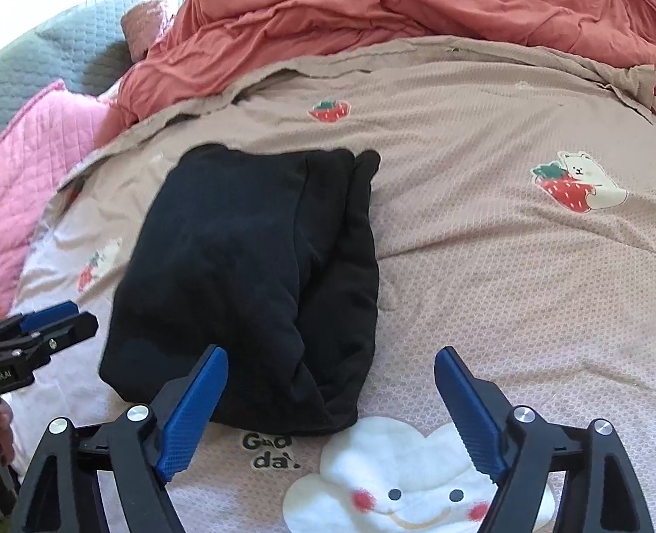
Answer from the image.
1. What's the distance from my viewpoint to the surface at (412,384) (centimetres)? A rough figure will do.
17 cm
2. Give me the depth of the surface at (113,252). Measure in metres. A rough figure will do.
0.34 m
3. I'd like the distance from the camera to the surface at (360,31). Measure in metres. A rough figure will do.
0.45 m
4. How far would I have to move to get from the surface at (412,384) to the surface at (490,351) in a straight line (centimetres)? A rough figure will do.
5 cm
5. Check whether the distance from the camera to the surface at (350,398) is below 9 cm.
no
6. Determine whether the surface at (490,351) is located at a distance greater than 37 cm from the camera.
no
